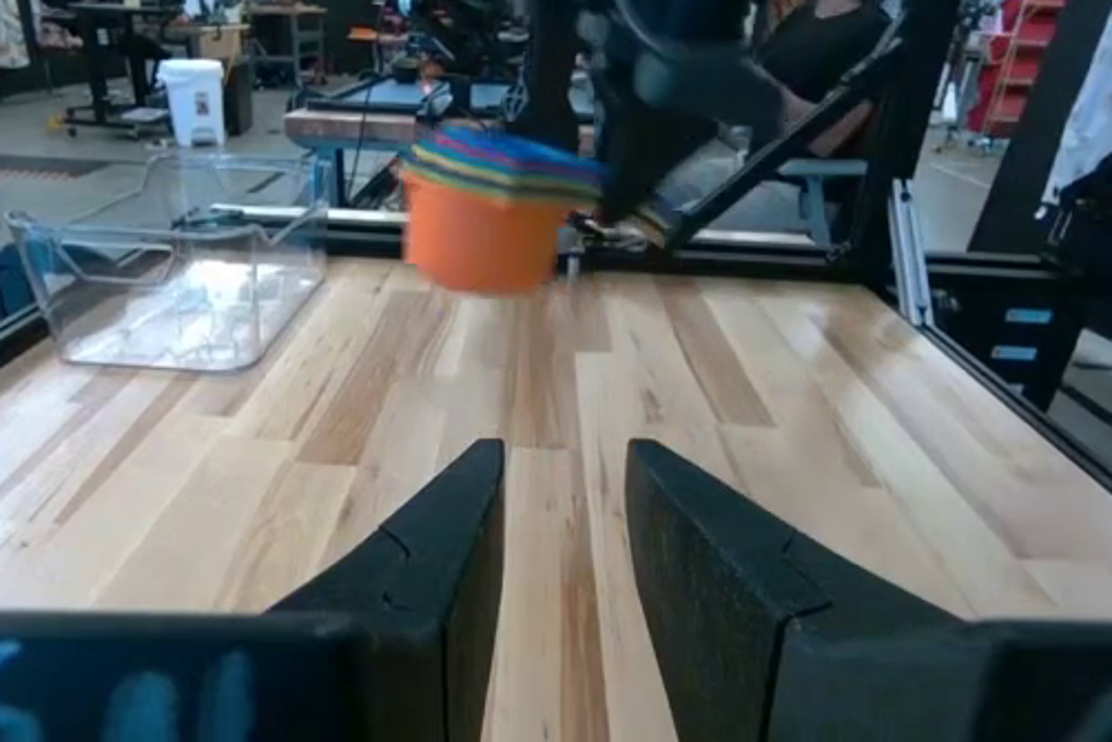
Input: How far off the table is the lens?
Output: 24.7 centimetres
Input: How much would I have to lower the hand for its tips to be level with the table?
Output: 18.3 centimetres
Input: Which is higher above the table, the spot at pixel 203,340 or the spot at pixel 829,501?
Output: the spot at pixel 203,340
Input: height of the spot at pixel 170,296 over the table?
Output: 5.4 centimetres
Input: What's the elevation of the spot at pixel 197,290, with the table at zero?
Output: 5.9 centimetres
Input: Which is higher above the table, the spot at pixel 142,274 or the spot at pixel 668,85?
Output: the spot at pixel 668,85
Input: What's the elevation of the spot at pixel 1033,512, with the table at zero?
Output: 0.0 centimetres
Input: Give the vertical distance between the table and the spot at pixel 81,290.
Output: 5.6 centimetres
